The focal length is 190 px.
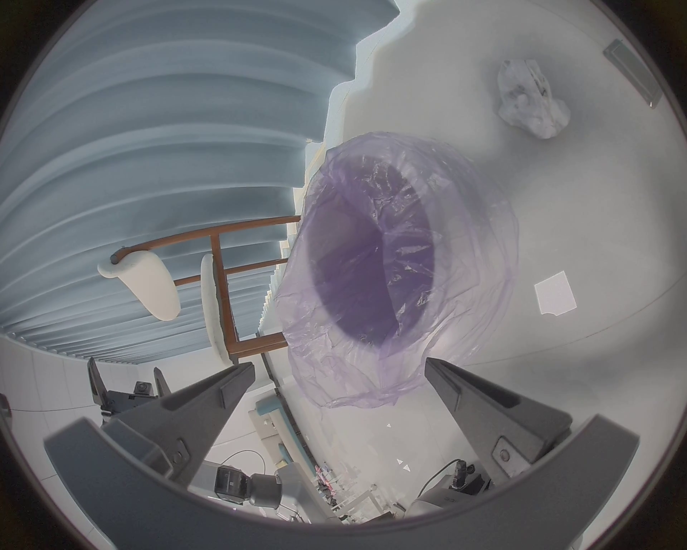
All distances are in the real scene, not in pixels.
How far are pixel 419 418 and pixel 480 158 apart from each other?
679 millimetres

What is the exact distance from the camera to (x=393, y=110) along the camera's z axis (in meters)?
0.32

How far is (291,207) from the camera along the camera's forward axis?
778mm

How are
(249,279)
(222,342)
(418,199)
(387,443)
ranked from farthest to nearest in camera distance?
(249,279)
(387,443)
(222,342)
(418,199)

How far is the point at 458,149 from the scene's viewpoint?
0.26m

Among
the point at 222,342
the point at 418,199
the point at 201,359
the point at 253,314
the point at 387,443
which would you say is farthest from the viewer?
the point at 201,359

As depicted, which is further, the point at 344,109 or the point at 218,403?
the point at 344,109

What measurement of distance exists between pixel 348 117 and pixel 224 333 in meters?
0.69

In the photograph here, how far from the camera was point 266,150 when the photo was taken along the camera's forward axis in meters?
0.53

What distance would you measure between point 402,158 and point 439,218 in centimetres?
4.9

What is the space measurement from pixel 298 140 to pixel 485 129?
1.631ft

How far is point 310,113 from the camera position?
1.435 ft

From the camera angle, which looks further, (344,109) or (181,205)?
(181,205)

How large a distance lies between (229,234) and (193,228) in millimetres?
195

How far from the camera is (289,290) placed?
271 mm

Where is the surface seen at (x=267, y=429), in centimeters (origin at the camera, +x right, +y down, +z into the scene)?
(-145.6, 302.1, 285.0)

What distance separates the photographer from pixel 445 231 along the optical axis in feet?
0.37

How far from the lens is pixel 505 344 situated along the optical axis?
255 millimetres

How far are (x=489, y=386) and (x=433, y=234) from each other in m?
0.09

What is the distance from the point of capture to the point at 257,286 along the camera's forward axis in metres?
1.42

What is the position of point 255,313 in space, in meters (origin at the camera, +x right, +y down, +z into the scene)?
(-1.029, 0.457, 2.080)

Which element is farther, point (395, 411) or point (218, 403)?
point (395, 411)

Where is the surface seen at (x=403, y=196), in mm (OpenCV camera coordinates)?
(44, -56, 120)
